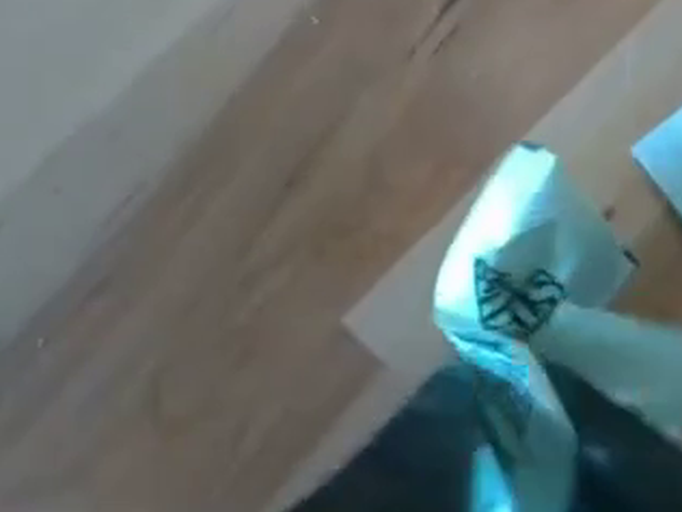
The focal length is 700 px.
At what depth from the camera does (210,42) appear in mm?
102

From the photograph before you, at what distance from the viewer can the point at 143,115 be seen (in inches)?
4.01

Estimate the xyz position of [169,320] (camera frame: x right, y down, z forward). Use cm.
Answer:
(-2.4, 0.9, 10.3)

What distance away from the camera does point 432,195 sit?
10.7 cm

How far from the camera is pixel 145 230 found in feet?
0.336

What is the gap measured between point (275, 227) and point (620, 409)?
0.054m

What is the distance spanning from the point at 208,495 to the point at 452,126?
0.216 feet

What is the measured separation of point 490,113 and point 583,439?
54mm

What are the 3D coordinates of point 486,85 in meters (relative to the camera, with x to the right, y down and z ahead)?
(0.023, -0.026, 0.107)

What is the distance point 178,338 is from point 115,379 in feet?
0.033

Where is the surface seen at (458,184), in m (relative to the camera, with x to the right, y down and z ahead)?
(0.018, -0.011, 0.107)

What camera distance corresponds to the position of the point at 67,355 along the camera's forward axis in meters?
0.102

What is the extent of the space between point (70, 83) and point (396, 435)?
0.211 feet

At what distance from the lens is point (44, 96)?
10.0 centimetres

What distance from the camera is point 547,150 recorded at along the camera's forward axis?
0.107m

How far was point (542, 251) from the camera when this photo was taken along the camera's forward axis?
0.104 metres

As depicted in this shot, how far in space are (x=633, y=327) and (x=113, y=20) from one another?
0.293 feet

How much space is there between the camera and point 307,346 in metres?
0.106
